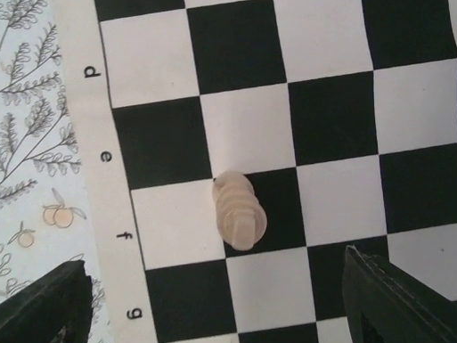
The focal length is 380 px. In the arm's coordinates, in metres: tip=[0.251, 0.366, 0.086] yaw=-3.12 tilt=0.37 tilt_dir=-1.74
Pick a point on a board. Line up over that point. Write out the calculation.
Board: pixel (409, 106)
Going straight down, the gripper lands at: (220, 243)
Offset right in the image ≈ 0.085 m
Offset up in the image ≈ 0.044 m
Image right, in the arm's axes = (cos(yaw), sin(yaw)) = (cos(-3.12), sin(-3.12)) = (-1.000, -0.022)
Image up, in the arm's axes = (-sin(yaw), cos(yaw)) = (0.022, -1.000)
Move = offset right · image right + offset up · image up = 0.085 · (-1.000, -0.022) + 0.044 · (0.022, -1.000) = (-0.084, -0.046) m
Goal = tip + move = (0.251, 0.366) + (-0.084, -0.046) = (0.167, 0.320) m
Distance to move = √((-0.084)² + (-0.046)²) = 0.096 m
Lined up to begin with (within 0.02 m)? 0.096 ≥ 0.02, so no
